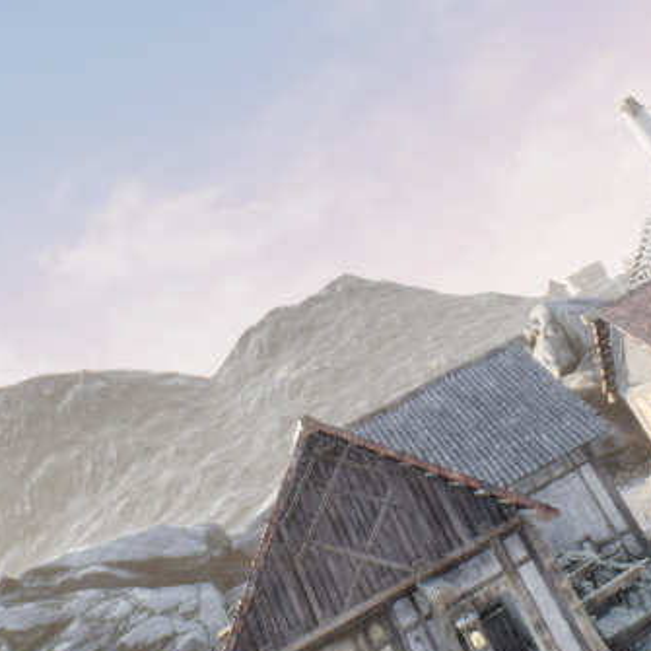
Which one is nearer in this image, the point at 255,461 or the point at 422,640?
the point at 422,640

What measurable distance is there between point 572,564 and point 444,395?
5064 mm

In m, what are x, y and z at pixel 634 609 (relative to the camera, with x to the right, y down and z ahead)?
(6.21, 5.57, 13.92)

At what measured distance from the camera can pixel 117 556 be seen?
96.9 ft

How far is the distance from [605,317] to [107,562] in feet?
75.7

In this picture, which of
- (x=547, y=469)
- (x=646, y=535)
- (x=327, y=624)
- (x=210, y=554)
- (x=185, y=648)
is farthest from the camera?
(x=210, y=554)

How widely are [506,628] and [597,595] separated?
2.97m

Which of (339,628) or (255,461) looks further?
(255,461)

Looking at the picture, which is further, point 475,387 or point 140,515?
point 140,515

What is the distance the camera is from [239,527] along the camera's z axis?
58.3 metres

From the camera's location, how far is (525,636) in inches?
573

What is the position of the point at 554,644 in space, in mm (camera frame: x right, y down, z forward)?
(3662, 5001, 11135)

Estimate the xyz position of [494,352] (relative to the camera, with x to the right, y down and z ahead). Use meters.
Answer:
(5.08, 0.67, 19.45)

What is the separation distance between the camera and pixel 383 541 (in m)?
11.1

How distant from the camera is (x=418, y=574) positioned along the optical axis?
35.9 ft

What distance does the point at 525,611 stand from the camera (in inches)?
441

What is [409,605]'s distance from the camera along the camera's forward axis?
11.1 m

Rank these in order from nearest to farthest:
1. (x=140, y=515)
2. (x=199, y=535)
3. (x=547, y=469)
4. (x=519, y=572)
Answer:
(x=519, y=572)
(x=547, y=469)
(x=199, y=535)
(x=140, y=515)

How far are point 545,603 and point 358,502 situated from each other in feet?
11.3

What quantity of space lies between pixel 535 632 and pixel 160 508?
70.9 meters

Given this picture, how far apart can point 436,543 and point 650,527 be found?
34.9 feet

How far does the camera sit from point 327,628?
10657 mm

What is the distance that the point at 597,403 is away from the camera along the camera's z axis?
26816 millimetres
